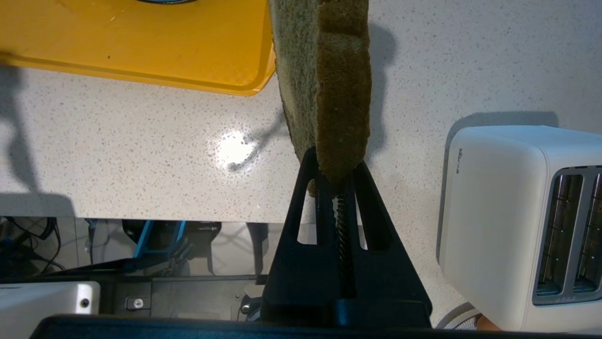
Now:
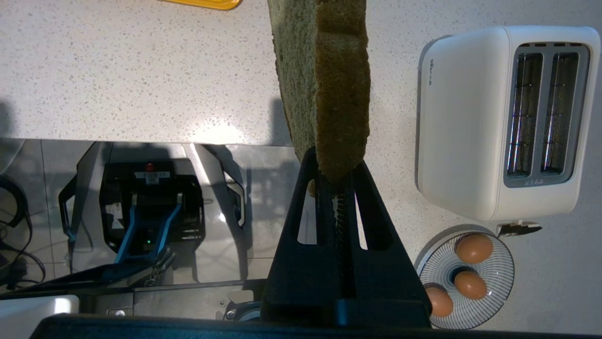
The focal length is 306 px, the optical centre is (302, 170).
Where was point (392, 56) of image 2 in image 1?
[418, 135]
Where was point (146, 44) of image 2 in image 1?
[170, 128]
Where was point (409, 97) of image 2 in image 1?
[434, 175]
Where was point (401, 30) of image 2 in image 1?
[429, 109]
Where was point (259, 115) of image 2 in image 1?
[280, 195]
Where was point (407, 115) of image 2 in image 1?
[431, 192]
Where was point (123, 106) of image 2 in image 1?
[147, 186]
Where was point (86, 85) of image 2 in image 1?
[112, 168]
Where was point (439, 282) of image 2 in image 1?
out of view
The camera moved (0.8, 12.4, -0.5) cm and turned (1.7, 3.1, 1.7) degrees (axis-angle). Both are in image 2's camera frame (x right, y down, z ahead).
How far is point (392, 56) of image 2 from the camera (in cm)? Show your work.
In image 1: (418, 135)
Lens distortion: small
With the camera's turn undone = (418, 135) rotated by (-1.7, -3.1, -1.7) degrees = (398, 142)
Disparity in y = 142 - 56 = 86 px
Pixels from centre = 142 - 170 = -28 px
Depth = (focal length * move down - pixels from centre * move ahead) / disparity = (306 * 12.4 - (-28) * (-0.5)) / 86 = (3794.4 - 14) / 86 = 3780.4 / 86 = 44.0 cm
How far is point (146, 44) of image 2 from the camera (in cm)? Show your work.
In image 1: (170, 128)
Lens distortion: small
With the camera's turn undone = (170, 128) rotated by (-1.7, -3.1, -1.7) degrees = (149, 141)
Disparity in y = 141 - 44 = 97 px
Pixels from centre = 141 - 170 = -29 px
Depth = (focal length * move down - pixels from centre * move ahead) / disparity = (306 * 12.4 - (-29) * (-0.5)) / 97 = (3794.4 - 14.5) / 97 = 3779.9 / 97 = 39.0 cm
